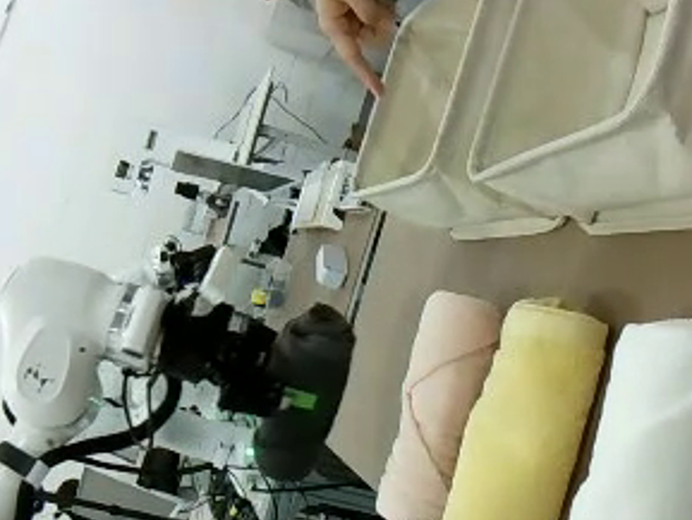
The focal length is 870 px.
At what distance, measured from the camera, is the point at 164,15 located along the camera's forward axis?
15.233 ft

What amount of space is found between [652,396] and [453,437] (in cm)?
34.3

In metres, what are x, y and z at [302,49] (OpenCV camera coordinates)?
(-0.248, -1.184, 4.788)

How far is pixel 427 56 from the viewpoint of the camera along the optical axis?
0.97 metres

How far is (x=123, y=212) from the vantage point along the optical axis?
15.517ft

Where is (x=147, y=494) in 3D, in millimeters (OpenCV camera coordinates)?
(-671, 767, 2775)

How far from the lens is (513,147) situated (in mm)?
699

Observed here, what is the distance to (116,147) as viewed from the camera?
184.09 inches

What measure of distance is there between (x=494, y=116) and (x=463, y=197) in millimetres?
101

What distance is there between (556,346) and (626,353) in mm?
134

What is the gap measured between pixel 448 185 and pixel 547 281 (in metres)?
0.12

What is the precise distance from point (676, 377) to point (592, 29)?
1.275 feet

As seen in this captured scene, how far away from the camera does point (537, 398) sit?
59.8 centimetres

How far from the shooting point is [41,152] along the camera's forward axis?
4582mm

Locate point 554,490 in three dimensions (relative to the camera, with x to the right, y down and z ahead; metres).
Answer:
(0.149, 0.163, 0.595)

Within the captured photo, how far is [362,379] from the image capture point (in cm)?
117.5

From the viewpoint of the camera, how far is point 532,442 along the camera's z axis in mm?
594

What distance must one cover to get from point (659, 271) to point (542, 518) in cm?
19.7
